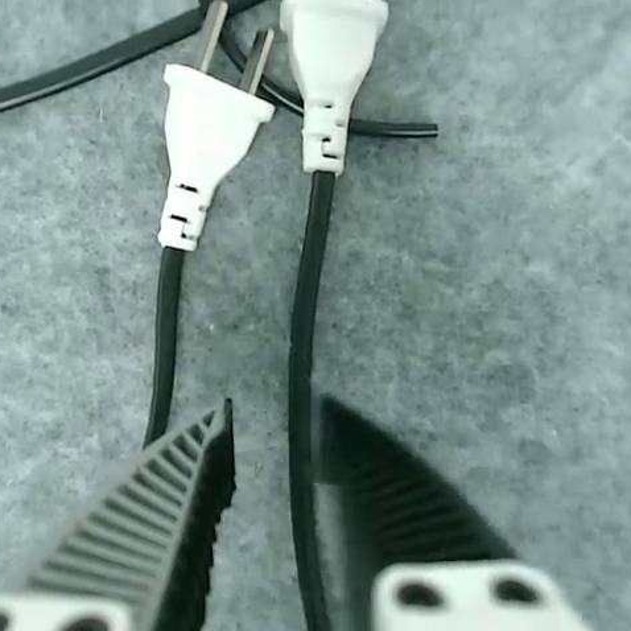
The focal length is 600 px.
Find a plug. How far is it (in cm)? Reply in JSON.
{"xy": [209, 136], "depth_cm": 11.3}
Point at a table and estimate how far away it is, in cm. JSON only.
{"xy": [563, 341], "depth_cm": 12.5}
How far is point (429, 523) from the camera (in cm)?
8.5
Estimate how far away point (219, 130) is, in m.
0.112
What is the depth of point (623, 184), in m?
0.119
